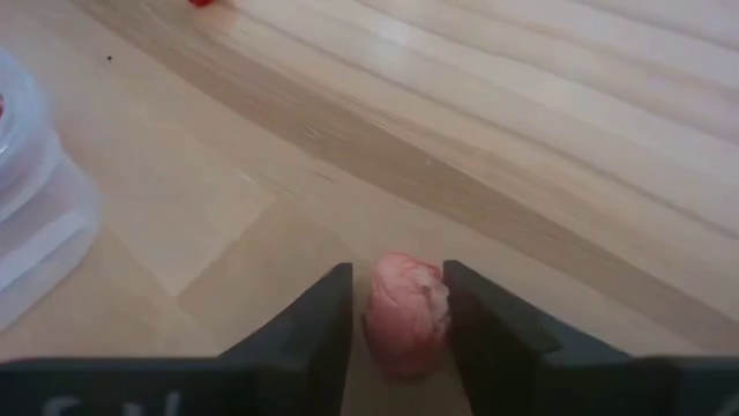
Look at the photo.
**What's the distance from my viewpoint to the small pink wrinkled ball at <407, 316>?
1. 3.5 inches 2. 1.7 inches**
1.

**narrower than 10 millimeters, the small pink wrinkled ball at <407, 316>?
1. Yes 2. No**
2.

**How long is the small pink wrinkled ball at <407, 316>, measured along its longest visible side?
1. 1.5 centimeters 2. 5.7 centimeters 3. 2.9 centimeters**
3.

